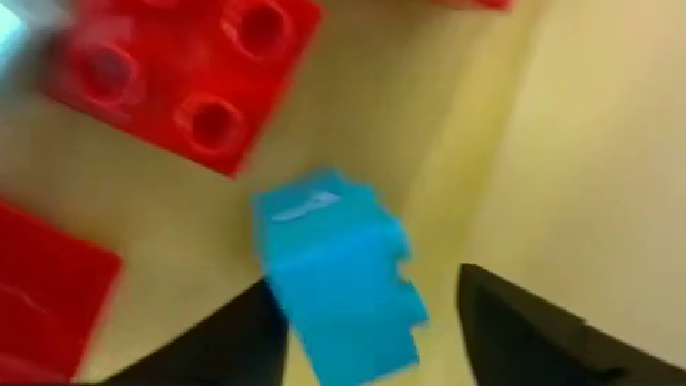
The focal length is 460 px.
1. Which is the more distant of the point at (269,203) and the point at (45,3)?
The point at (269,203)
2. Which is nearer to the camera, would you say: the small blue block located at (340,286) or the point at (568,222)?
The small blue block located at (340,286)
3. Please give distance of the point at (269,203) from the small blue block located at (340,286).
Around 1.1 in
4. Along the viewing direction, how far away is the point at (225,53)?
Around 2.8 in
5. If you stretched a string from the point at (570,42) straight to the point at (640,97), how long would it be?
Around 1.0 in
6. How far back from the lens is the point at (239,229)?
Around 4.1 in
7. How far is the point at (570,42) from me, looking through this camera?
Around 4.2 in
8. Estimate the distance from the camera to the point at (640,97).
Around 4.6 in
